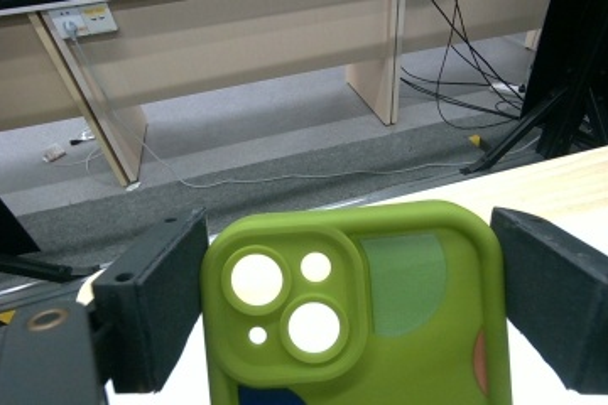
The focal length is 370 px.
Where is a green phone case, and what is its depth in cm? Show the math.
Pixel: (353, 292)
Edges: (205, 320), (503, 300)
Apparent size = sqrt((503 - 205)**2 + (320 - 300)**2) = 299 px
Physical size ~ 7.3 cm
Distance from the camera = focal length * physical size / apparent size = 370 * 7.3 / 299 = 9.0 cm
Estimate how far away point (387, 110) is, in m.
1.685
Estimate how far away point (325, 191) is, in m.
1.410
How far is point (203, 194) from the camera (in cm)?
147.1
